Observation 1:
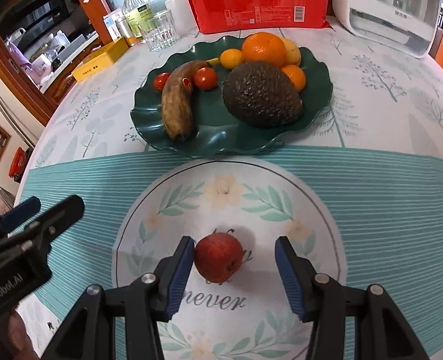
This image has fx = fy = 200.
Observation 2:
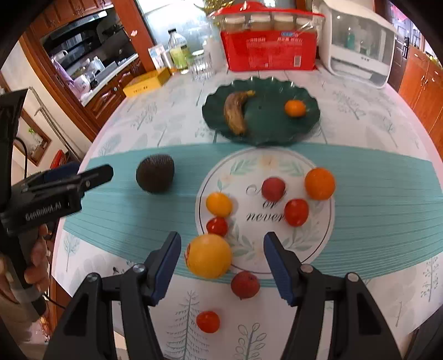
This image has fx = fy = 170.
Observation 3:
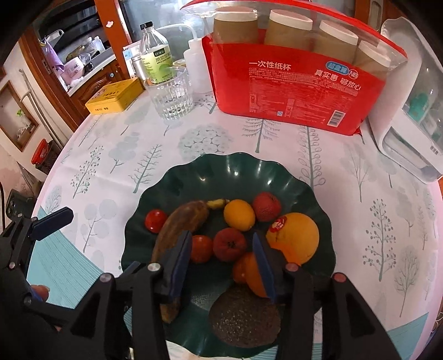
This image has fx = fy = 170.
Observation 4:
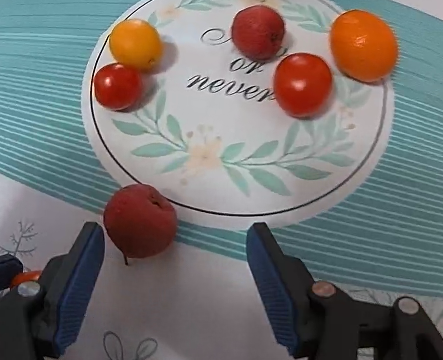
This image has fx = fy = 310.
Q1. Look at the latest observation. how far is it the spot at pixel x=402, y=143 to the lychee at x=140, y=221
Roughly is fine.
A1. 15 cm

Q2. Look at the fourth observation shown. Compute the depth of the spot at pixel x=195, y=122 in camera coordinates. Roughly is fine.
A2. 17 cm

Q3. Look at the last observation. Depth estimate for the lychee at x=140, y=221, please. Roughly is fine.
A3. 12 cm

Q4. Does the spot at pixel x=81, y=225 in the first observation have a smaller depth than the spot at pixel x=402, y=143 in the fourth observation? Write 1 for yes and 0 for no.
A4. 0

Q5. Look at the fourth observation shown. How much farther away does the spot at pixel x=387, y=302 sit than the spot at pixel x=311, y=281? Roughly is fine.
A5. 4 cm

